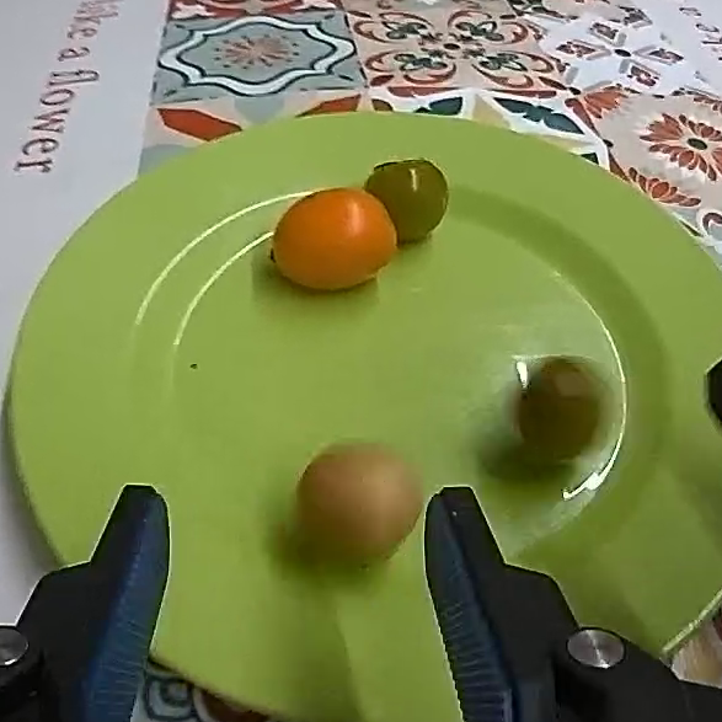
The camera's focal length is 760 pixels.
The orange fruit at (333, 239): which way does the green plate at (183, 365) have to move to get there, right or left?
right

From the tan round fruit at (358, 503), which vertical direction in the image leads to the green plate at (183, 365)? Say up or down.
up

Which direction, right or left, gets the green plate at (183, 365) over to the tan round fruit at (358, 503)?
right

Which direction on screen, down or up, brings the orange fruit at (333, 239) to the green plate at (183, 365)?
down

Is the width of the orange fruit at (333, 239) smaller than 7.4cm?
yes

